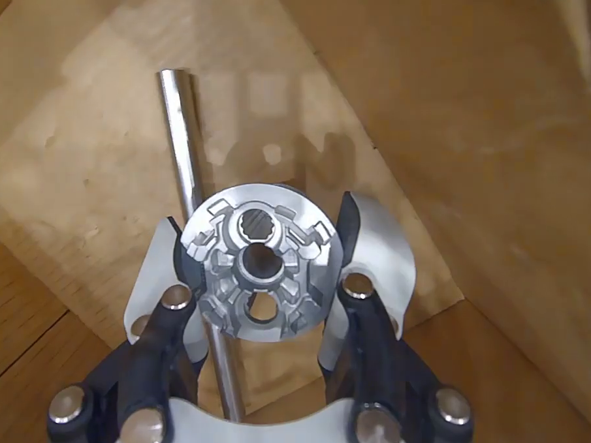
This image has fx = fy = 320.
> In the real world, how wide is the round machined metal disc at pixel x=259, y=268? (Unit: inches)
1.8 inches
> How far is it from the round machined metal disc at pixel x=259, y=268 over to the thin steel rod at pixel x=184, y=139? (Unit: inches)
3.4 inches
